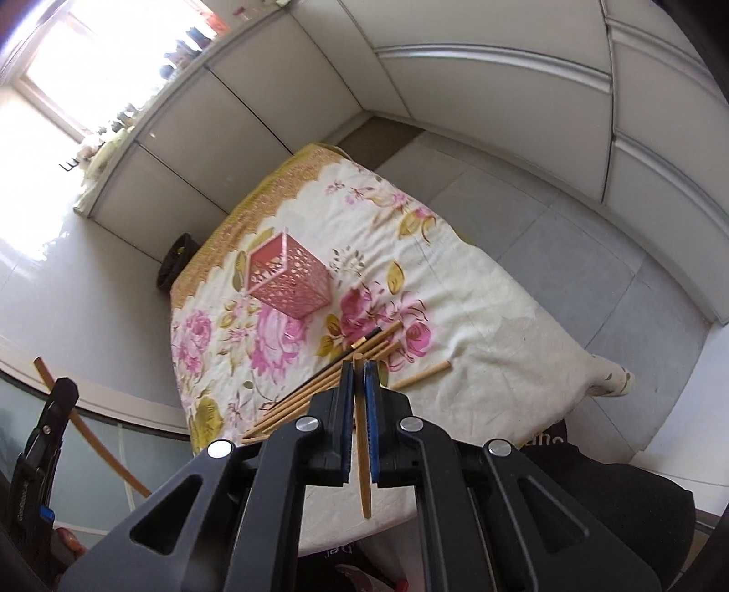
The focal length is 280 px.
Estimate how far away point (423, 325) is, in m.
0.312
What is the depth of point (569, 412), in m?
0.201
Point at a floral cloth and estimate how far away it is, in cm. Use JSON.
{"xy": [396, 260], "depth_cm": 36.9}
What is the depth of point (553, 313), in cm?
50.7
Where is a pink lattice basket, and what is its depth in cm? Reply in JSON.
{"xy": [284, 276], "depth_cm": 33.1}
